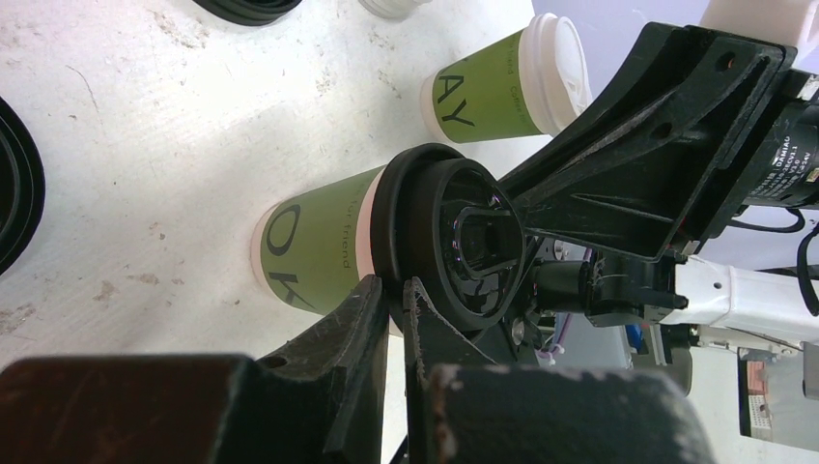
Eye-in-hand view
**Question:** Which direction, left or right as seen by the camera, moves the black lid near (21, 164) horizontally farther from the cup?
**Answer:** left

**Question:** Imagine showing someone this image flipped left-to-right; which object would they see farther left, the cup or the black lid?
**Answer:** the cup

